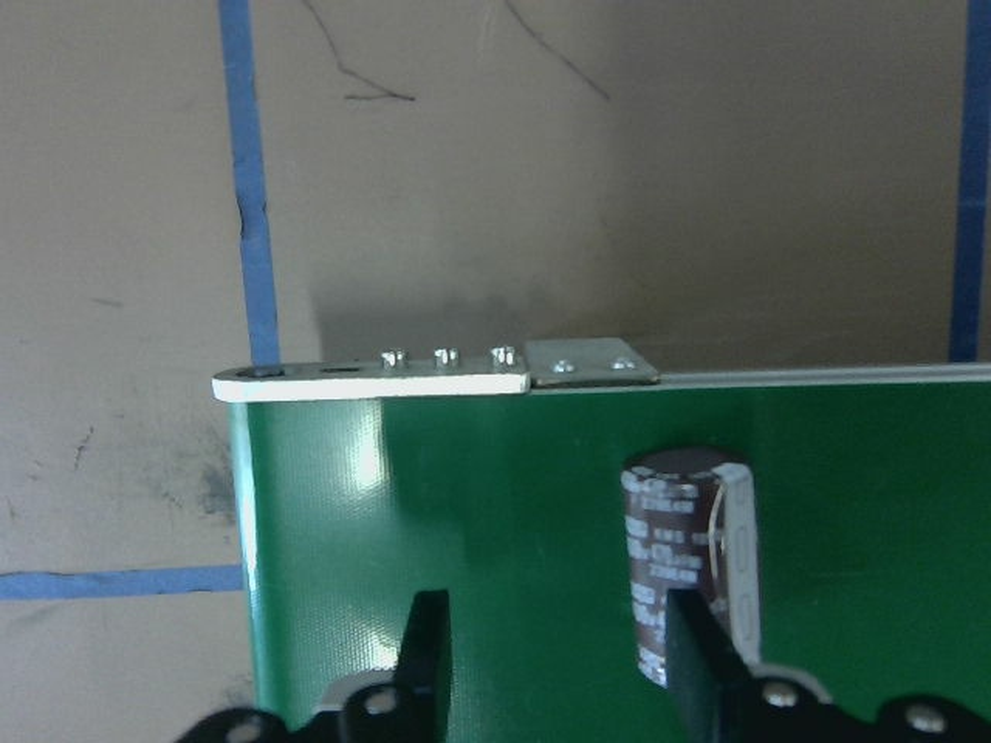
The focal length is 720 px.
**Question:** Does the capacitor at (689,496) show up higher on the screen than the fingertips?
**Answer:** Yes.

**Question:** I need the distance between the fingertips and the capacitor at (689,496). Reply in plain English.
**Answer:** Measured from the fingertips, the capacitor at (689,496) is 1.8 inches away.

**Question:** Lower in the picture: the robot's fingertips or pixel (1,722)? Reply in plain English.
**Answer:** Pixel (1,722) is lower in the picture.

